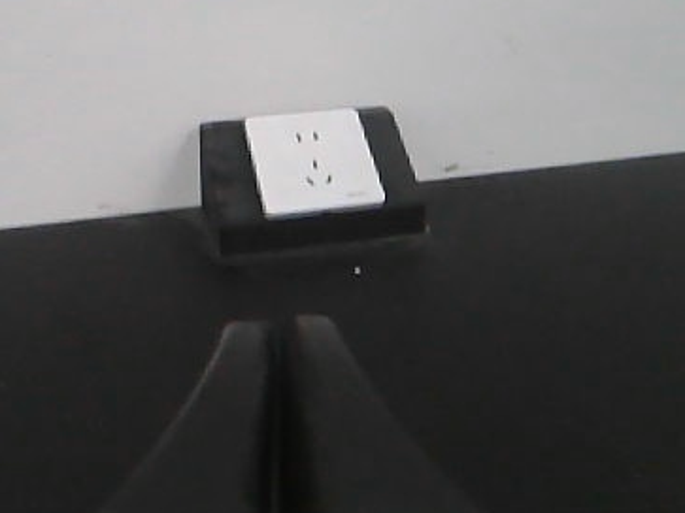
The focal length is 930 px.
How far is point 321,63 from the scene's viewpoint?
2.227 ft

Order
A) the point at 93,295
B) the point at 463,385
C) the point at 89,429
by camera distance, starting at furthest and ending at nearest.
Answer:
1. the point at 93,295
2. the point at 463,385
3. the point at 89,429

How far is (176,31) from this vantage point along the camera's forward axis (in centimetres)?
63.6

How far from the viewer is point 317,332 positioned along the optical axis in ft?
0.385

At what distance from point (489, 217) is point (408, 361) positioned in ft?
0.644

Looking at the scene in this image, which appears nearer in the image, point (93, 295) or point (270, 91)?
point (93, 295)

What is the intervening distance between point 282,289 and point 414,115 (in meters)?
0.208

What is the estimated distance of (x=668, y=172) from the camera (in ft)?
2.497

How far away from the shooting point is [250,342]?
110mm

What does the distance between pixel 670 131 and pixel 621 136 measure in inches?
1.74

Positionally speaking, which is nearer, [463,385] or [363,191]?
[463,385]

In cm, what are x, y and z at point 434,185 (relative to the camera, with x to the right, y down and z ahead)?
(7.4, -5.6, 74.1)

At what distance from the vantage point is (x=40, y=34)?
2.004 ft

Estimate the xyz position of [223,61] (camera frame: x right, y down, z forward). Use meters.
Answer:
(-0.086, -0.141, 0.657)

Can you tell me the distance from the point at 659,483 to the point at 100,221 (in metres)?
0.415

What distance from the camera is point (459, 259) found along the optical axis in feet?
2.064

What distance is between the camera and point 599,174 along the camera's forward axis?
0.759 m

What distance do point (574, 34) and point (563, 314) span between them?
0.863 feet

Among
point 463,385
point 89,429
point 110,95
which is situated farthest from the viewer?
point 110,95

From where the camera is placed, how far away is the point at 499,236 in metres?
0.661

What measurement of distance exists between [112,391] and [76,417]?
2.6 cm

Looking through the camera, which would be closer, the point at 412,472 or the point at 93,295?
the point at 412,472

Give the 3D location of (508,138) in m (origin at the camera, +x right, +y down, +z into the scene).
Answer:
(0.135, -0.096, 0.755)
